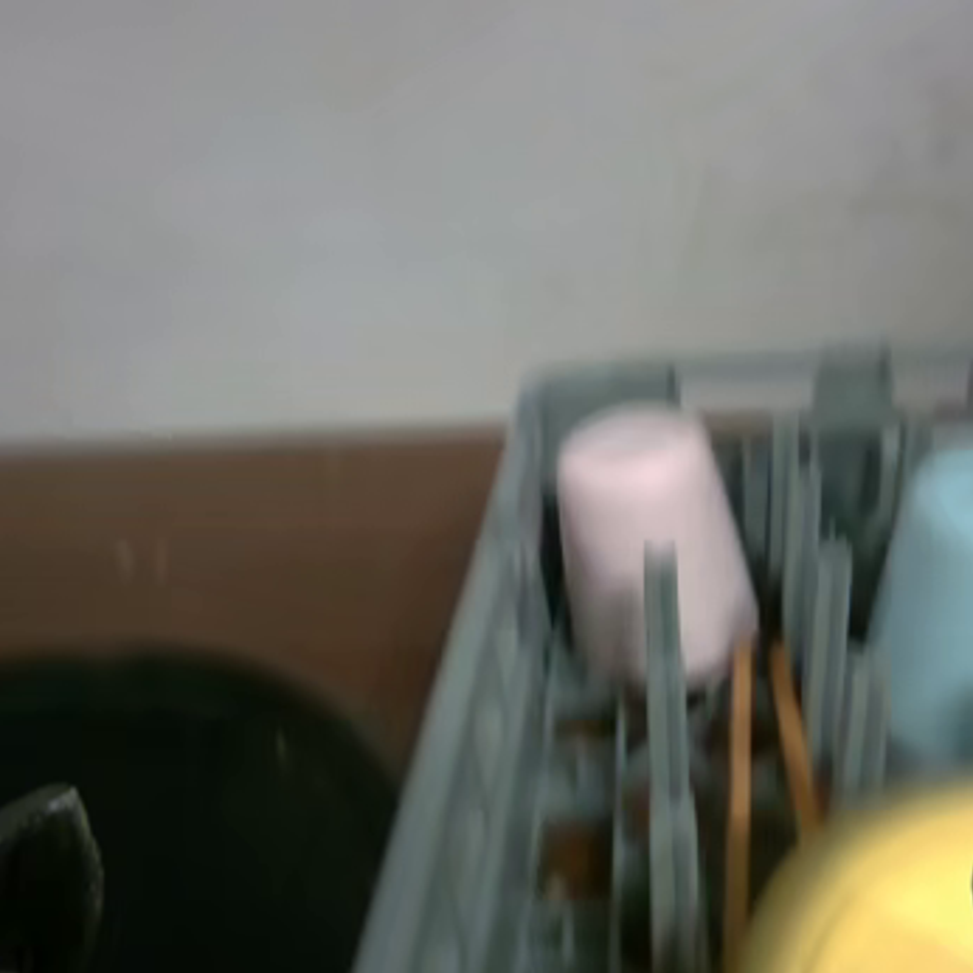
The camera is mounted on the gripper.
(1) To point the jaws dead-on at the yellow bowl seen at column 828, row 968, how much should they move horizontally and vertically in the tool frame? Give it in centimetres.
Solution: Right 5.2 cm / down 6.6 cm.
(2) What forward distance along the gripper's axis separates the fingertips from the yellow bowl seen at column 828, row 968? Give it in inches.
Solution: Roughly 1.4 in.
